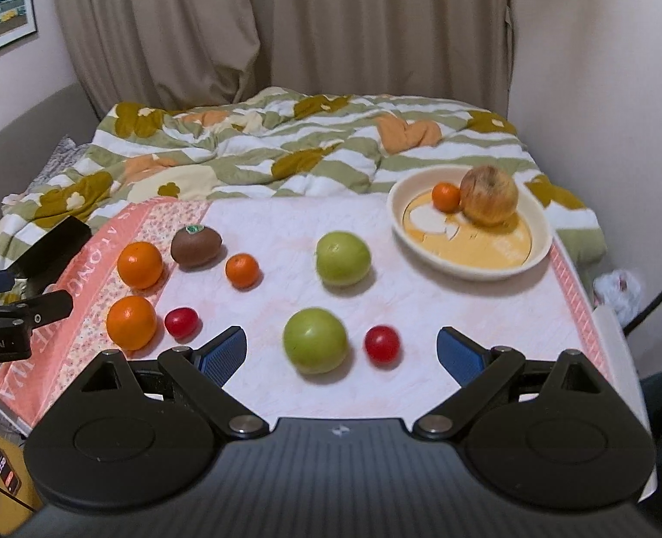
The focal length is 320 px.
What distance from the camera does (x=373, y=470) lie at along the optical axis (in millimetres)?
46

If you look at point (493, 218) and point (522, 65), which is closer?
point (493, 218)

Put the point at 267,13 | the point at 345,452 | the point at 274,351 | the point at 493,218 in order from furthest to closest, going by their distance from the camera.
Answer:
the point at 267,13 > the point at 493,218 > the point at 274,351 > the point at 345,452

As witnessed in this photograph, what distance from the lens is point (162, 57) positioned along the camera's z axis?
3.589 ft

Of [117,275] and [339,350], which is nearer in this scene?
[339,350]

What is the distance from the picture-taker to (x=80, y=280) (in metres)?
0.357

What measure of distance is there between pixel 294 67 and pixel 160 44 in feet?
2.161

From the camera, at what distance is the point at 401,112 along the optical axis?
1070 mm

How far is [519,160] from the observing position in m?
0.771

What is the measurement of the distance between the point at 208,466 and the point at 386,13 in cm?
149.1

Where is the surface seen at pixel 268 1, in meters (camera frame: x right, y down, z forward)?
(-0.273, -1.121, 0.995)

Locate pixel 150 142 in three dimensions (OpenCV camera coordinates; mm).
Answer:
(-648, -443, 961)

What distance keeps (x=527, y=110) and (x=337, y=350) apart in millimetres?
1270

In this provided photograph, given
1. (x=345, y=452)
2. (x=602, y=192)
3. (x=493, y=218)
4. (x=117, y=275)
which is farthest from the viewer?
(x=602, y=192)

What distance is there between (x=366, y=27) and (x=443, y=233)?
123.1cm

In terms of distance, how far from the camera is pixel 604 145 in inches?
23.22

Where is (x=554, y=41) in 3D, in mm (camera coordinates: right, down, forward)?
(739, -744, 670)

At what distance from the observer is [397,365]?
26.1 centimetres

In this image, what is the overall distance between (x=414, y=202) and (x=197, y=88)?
1326 millimetres

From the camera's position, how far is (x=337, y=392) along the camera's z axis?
9.85 inches

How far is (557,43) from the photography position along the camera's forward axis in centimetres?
65.5

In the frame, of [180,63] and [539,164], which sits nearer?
[539,164]
